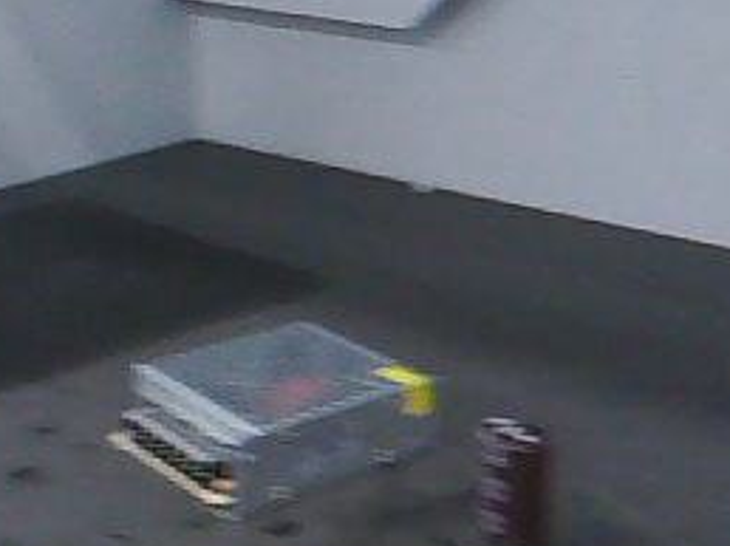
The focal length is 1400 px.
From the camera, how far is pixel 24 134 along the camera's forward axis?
1142 mm

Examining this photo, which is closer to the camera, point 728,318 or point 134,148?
point 728,318

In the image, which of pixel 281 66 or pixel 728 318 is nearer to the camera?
pixel 728 318

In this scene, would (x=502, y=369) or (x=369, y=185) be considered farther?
(x=369, y=185)

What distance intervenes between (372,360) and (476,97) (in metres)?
0.476

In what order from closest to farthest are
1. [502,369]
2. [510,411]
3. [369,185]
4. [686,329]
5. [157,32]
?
[510,411] → [502,369] → [686,329] → [369,185] → [157,32]

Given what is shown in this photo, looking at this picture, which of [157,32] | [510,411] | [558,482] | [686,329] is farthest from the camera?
[157,32]

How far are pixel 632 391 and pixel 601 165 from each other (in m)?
0.341

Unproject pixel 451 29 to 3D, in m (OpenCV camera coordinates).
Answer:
(0.068, -0.193, 1.129)

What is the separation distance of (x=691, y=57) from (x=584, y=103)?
0.300 ft

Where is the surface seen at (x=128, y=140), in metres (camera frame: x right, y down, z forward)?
(-0.210, -0.118, 1.247)

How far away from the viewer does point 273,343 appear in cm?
72.5

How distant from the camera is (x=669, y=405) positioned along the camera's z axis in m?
0.768

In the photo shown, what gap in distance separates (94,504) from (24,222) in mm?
455

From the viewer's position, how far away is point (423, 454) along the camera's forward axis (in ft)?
2.284

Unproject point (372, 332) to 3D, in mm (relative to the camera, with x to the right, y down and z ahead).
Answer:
(4, 36, 853)

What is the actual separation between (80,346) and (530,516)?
32.3 cm

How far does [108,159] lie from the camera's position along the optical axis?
4.011ft

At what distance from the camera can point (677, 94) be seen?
104.0 centimetres

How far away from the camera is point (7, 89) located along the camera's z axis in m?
1.121

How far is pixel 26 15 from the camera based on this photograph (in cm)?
112.5

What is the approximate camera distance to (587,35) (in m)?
1.066
